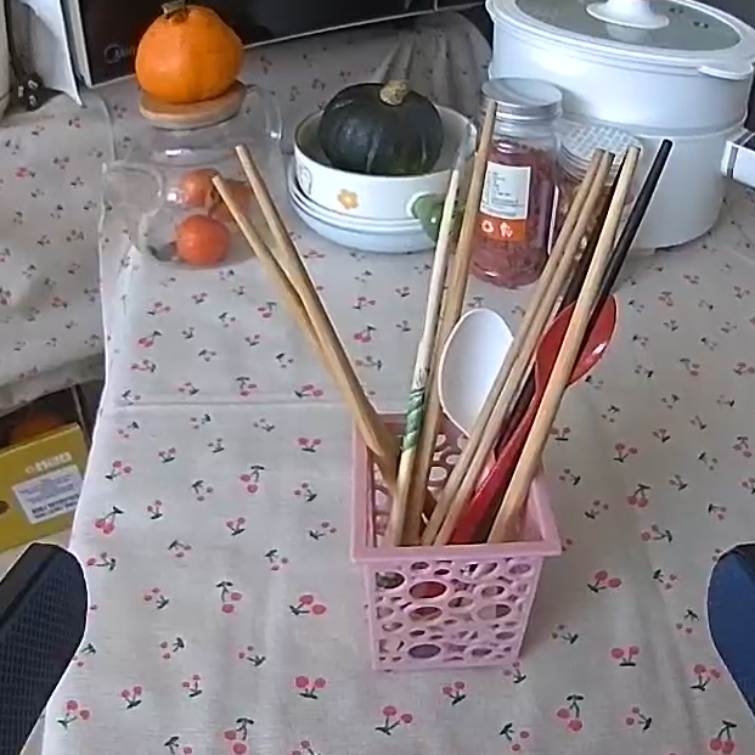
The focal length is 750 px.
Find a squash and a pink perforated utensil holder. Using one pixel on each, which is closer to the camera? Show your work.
Squash: pixel (379, 129), depth ~ 56.2 cm
Pink perforated utensil holder: pixel (455, 607), depth ~ 29.4 cm
Compare the depths: 29.4 < 56.2
Closer to the camera: pink perforated utensil holder
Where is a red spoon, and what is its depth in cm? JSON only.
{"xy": [482, 507], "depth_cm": 30.6}
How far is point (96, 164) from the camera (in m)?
0.654
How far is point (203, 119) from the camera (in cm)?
52.3
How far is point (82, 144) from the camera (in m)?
0.637
